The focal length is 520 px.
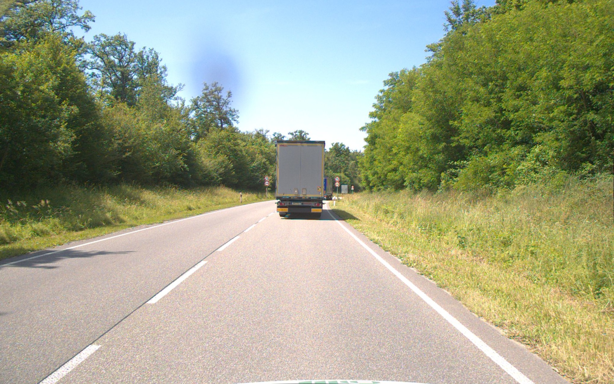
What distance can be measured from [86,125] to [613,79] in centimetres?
2739

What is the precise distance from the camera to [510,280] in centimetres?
889

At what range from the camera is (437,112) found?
29301 millimetres

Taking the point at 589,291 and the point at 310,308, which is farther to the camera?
the point at 589,291

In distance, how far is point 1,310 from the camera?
6.55m

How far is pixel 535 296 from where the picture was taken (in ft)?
24.5

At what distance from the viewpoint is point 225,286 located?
8.10m

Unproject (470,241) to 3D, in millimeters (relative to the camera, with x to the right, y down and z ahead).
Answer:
(4036, 1271, 13178)

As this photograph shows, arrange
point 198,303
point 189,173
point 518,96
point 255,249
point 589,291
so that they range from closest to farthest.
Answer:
point 198,303
point 589,291
point 255,249
point 518,96
point 189,173

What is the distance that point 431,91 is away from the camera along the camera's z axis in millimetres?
29082

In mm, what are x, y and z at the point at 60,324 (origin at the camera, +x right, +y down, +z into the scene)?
(-2849, 1462, 5855)

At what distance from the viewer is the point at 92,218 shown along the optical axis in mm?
20285

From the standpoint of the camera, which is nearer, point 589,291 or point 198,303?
point 198,303

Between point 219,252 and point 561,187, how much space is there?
11.5 meters

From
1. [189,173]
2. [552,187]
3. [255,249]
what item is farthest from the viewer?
[189,173]

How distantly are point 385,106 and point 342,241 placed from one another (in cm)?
3795

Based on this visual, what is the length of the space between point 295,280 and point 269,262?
6.86ft

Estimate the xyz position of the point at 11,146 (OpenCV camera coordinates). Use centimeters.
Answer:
(-1258, -169, 2161)

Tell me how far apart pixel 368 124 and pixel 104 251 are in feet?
160

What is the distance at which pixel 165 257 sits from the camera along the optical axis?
37.9 ft

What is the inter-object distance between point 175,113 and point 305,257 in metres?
48.9

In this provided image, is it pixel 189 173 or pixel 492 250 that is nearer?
pixel 492 250

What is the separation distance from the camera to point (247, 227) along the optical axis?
2076 centimetres
